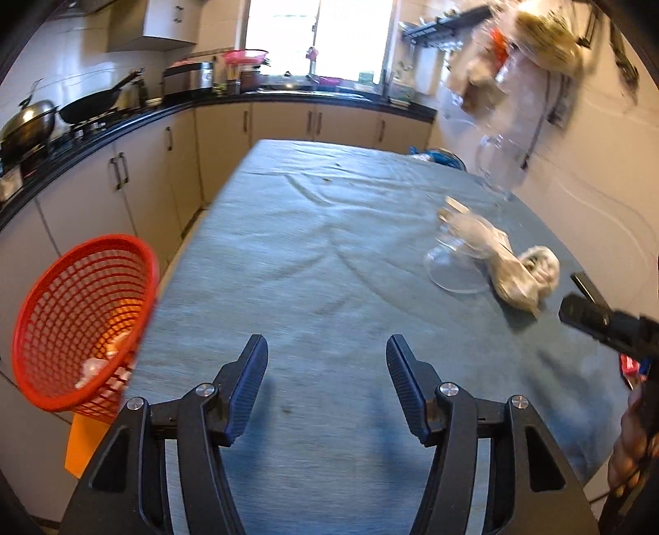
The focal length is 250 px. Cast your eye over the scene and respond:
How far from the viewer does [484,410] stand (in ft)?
0.21

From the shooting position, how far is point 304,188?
343 millimetres

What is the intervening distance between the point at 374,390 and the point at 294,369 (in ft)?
0.17

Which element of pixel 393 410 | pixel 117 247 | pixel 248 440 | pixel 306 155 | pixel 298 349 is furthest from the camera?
pixel 306 155

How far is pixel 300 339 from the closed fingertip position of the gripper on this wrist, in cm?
4.3

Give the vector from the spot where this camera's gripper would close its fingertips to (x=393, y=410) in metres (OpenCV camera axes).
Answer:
(0.041, 0.050, 0.006)

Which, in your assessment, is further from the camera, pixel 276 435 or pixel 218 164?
pixel 218 164

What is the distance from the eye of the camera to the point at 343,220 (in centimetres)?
28.9

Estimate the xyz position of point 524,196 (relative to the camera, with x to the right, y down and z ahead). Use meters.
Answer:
(0.676, -0.265, 0.645)

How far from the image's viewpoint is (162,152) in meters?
0.92

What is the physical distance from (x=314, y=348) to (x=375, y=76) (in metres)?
2.08

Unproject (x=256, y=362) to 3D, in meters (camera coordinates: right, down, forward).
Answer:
(-0.030, 0.038, 0.099)

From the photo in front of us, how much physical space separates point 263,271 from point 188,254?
7.9cm

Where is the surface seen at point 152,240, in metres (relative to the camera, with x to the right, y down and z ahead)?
(-0.826, -0.155, 0.976)

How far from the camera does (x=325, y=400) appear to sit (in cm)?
13.8

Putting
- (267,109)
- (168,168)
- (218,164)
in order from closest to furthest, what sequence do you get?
(168,168), (267,109), (218,164)

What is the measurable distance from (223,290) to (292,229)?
107 millimetres

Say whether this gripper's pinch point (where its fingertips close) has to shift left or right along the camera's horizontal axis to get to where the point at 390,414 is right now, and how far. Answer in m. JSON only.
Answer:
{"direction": "right", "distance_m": 0.039}

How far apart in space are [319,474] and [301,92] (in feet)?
5.54

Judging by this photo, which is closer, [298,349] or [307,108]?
[298,349]

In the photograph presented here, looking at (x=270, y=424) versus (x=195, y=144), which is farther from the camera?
(x=195, y=144)

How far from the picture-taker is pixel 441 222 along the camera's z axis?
12.91 inches

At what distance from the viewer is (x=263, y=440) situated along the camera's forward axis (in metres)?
0.11

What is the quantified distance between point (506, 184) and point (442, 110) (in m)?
0.98

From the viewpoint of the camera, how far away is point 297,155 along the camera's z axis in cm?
45.7

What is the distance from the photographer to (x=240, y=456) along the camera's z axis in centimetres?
10.4

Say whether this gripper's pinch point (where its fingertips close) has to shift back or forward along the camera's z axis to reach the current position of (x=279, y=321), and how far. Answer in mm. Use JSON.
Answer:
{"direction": "forward", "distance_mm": 45}
